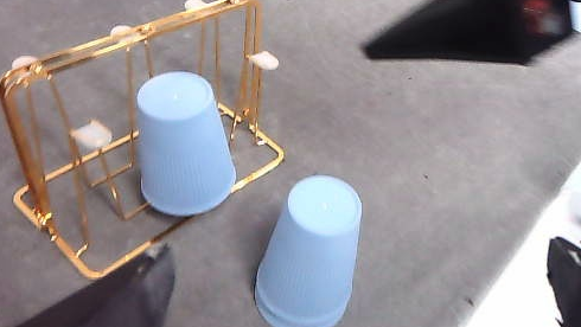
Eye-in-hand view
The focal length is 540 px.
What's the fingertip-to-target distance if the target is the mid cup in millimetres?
338
